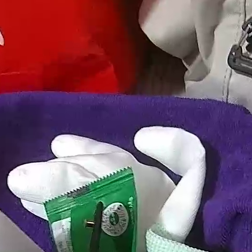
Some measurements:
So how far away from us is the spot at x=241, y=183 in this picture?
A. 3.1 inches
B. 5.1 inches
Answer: B. 5.1 inches
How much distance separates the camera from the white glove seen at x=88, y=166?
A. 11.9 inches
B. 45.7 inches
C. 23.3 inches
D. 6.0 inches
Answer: D. 6.0 inches
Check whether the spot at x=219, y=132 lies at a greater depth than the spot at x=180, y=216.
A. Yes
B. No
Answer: A. Yes
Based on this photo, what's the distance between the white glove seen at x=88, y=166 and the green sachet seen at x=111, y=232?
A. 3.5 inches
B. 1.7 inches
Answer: B. 1.7 inches
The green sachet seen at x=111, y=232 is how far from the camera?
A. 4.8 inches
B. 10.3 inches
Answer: A. 4.8 inches
